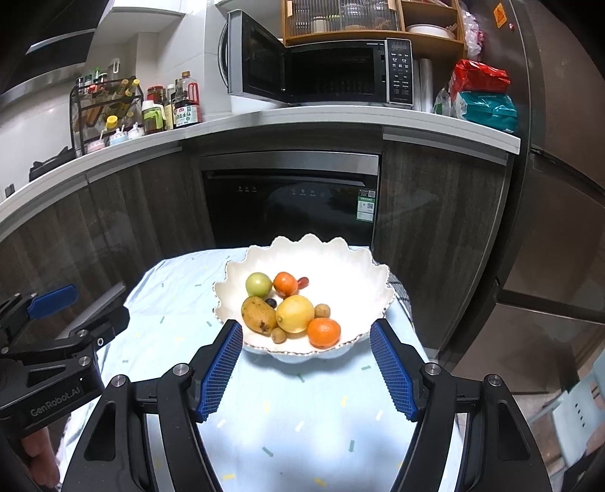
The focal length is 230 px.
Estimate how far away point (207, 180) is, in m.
0.722
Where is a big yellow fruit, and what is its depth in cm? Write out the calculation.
Pixel: (295, 313)
Opposite edges: (281, 328), (308, 300)
Size in pixels = sqrt((308 - 281)^2 + (328 - 300)^2) = 39 px
Real size: about 5.5 cm
Distance = focal length * real size / size in pixels = 230 * 5.5 / 39 = 32.4 cm
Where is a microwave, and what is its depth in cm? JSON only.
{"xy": [358, 70], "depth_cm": 56.7}
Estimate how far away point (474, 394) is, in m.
0.061
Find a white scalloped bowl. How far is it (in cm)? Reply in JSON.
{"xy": [345, 279], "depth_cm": 43.0}
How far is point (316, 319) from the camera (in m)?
0.318
